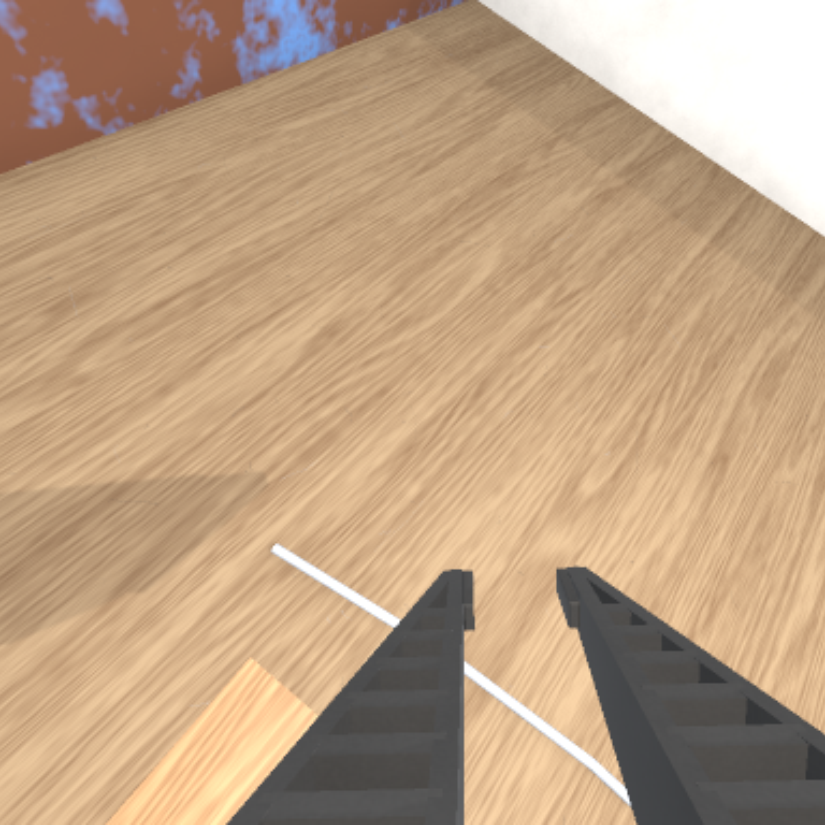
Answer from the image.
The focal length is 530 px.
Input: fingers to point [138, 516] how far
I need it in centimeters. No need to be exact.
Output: Estimated at 27 centimeters.
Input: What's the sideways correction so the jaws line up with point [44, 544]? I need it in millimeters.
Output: Probably 243 millimeters left.
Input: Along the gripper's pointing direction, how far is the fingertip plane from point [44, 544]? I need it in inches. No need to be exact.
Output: Point [44, 544] is 6 inches ahead.
